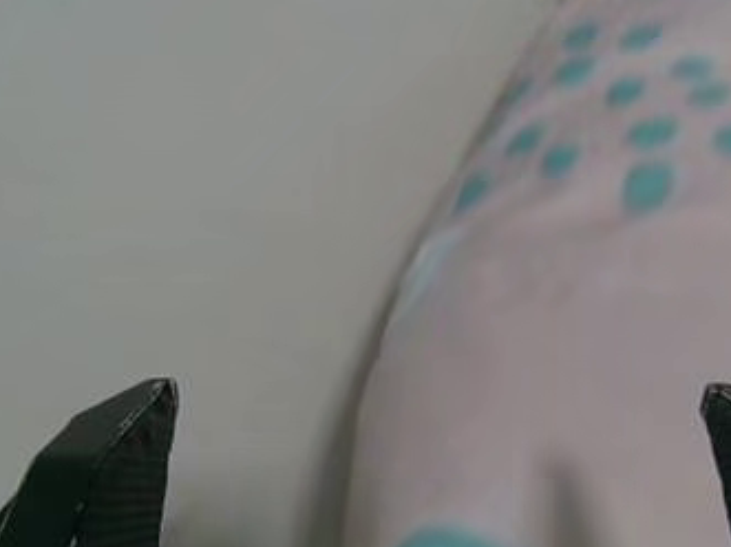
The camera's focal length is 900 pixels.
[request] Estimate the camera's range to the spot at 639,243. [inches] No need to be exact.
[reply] 9 in
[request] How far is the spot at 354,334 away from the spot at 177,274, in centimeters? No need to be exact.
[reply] 7 cm
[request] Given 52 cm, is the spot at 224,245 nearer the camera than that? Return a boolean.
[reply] true
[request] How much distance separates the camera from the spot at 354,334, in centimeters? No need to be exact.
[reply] 31 cm
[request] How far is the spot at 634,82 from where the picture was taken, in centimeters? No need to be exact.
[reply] 27 cm
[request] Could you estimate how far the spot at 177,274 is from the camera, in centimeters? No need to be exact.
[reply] 32 cm
